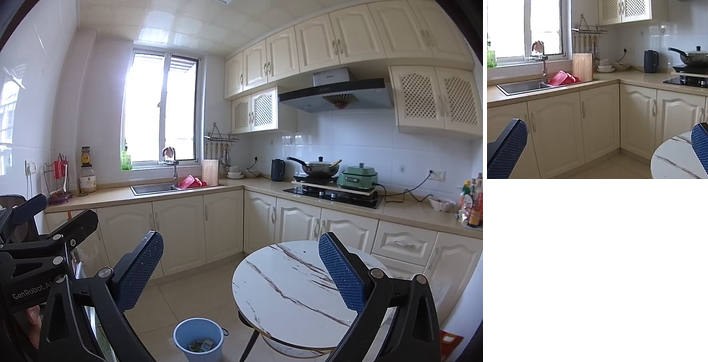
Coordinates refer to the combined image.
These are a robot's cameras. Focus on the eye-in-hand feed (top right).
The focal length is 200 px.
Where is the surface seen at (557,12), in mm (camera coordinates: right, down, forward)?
(-465, -866, 2147)

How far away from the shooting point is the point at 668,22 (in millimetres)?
1979

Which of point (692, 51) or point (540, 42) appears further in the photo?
point (540, 42)

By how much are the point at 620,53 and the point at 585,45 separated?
0.549 meters

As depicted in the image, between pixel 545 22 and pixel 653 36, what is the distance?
1228 mm

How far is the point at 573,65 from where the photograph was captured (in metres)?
2.020

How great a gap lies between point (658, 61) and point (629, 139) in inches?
35.47

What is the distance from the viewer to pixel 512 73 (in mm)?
1759

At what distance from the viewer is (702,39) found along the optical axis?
67.86 inches

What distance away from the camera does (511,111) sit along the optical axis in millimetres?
1236

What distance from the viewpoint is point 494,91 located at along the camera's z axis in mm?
1434

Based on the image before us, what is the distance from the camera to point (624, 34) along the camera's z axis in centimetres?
248.5

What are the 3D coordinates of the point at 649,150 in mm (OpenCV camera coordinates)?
(468, 572, 1747)

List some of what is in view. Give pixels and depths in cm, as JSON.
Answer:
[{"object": "table", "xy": [681, 173], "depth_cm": 54.1}]

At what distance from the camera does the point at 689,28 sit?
1.811 metres

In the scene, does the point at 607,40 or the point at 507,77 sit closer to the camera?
the point at 507,77

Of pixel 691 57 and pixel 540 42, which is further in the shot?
pixel 540 42

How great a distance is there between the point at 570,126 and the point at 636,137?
2.146ft
